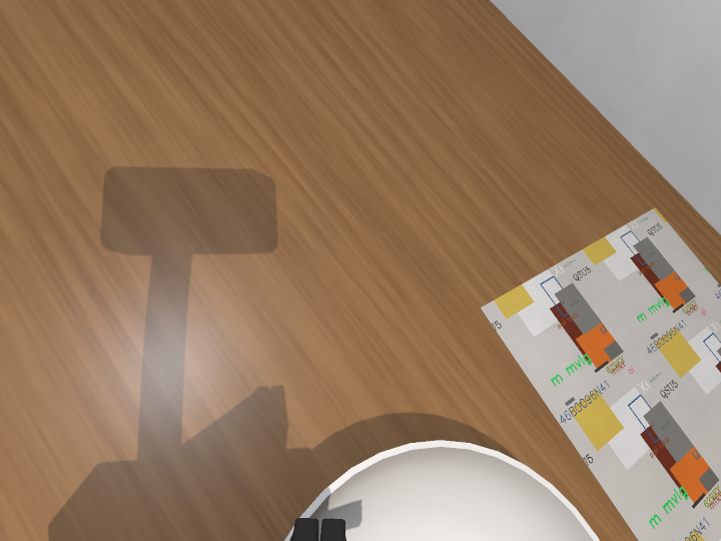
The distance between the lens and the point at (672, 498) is 0.310 meters.
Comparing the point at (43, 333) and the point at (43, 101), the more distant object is the point at (43, 101).
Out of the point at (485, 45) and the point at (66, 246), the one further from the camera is the point at (485, 45).
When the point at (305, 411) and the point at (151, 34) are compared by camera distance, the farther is the point at (151, 34).
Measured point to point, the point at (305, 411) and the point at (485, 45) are 0.369 meters apart.
